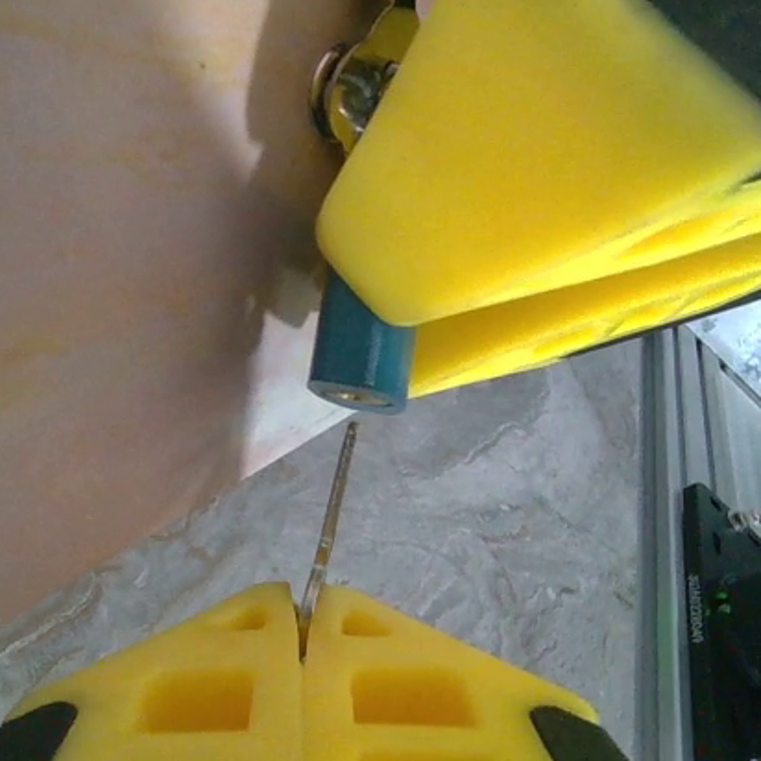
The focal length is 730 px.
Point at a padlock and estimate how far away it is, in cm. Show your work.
Location: (361, 348)
Edge pixels: (317, 336), (412, 352)
Apparent size = √((412 − 317)² + (352 − 336)²) = 96 px
Physical size ≈ 1.0 cm
Depth = focal length × physical size / apparent size = 730 × 1.0 / 96 = 7.6 cm
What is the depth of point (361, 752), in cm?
5.8
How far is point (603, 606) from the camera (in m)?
0.332
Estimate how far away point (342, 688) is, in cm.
6.7
